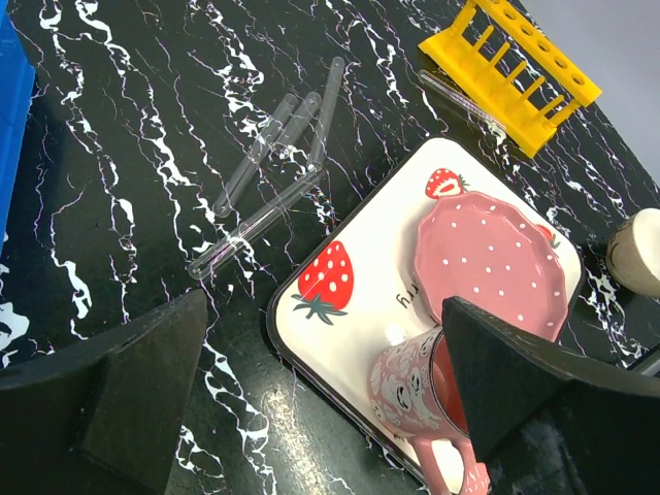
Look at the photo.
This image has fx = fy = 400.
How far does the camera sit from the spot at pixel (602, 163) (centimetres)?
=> Around 62.9cm
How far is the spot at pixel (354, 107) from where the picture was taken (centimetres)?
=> Around 51.4cm
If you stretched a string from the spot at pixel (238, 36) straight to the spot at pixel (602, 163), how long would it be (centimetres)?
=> Around 57.6cm
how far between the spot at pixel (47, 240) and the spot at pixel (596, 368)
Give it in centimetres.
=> Around 39.8cm
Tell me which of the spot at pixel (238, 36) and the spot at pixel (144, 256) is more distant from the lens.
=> The spot at pixel (238, 36)
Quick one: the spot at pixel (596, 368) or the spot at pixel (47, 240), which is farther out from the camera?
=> The spot at pixel (47, 240)
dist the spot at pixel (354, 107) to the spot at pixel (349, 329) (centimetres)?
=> Around 28.7cm
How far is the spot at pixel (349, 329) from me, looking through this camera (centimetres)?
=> Around 39.1cm
